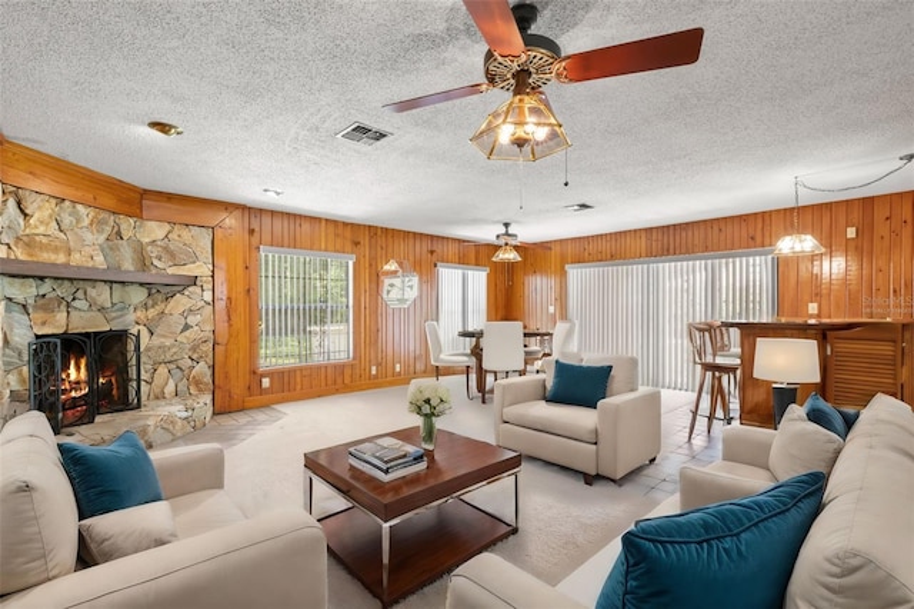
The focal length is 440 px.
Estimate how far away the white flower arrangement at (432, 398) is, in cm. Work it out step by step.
Edge pixels: (407, 400), (451, 400)
Physical size ~ 24.1 cm
Size in pixels = 451 - 407 = 44 px
Distance = focal length * physical size / size in pixels = 440 * 24.1 / 44 = 241.0 cm
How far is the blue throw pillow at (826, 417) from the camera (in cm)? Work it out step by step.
Edge pixels: (805, 401), (847, 434)
Physical size ~ 22.3 cm
Size in pixels = sqrt((847 - 805)**2 + (434 - 401)**2) = 53 px
Distance = focal length * physical size / size in pixels = 440 * 22.3 / 53 = 185.1 cm
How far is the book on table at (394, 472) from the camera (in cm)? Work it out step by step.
Edge pixels: (348, 462), (427, 465)
Physical size ~ 39.2 cm
Size in pixels = sqrt((427 - 348)**2 + (465 - 462)**2) = 79 px
Distance = focal length * physical size / size in pixels = 440 * 39.2 / 79 = 218.3 cm
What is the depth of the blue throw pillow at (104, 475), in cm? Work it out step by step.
Edge pixels: (69, 481), (152, 461)
Physical size ~ 28.1 cm
Size in pixels = sqrt((152 - 69)**2 + (481 - 461)**2) = 85 px
Distance = focal length * physical size / size in pixels = 440 * 28.1 / 85 = 145.5 cm
